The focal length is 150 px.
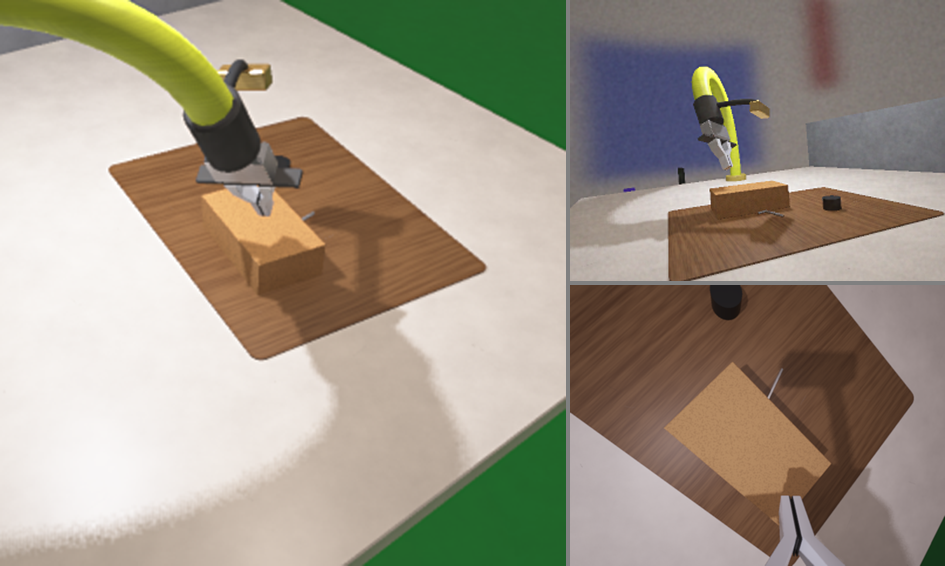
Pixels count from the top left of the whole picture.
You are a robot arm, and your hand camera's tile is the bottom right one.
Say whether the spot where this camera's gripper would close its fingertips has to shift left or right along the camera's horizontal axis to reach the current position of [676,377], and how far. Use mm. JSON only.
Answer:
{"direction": "left", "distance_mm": 121}

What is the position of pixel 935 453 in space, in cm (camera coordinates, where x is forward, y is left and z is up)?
(27.9, -32.2, -5.1)

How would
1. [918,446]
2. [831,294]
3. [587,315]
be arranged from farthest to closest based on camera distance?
[918,446] → [831,294] → [587,315]

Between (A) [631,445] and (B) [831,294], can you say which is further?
(B) [831,294]

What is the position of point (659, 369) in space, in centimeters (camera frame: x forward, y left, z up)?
(18.1, 11.5, 6.6)

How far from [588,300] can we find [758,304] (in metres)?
0.187

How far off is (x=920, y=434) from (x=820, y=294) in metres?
0.285

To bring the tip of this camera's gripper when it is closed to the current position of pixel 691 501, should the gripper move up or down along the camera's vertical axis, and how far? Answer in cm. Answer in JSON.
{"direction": "down", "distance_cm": 3.5}

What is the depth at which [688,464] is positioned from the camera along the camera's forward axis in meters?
0.191

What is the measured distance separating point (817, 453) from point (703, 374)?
0.539ft

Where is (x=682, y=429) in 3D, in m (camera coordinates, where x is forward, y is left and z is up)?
(0.144, 0.069, -0.004)

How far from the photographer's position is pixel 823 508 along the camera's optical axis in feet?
0.761

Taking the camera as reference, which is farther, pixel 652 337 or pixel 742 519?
pixel 742 519

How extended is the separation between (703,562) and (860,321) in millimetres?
411

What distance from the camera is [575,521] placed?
0.561ft

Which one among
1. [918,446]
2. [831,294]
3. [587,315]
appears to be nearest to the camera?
[587,315]

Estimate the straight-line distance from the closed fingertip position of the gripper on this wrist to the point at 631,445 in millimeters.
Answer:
183

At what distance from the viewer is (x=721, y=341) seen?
0.640 feet

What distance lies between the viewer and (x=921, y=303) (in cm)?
26.3

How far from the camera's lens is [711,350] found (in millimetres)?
193

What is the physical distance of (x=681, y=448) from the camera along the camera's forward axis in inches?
7.44

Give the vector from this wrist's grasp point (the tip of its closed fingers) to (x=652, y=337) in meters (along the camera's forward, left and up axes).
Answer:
(0.059, 0.146, 0.163)

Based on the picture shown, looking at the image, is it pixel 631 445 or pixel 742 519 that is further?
pixel 742 519

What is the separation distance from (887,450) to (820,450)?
12.6 centimetres

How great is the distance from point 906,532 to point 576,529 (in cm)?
47.7

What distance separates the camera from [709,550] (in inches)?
7.94

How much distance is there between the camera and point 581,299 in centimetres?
16.4
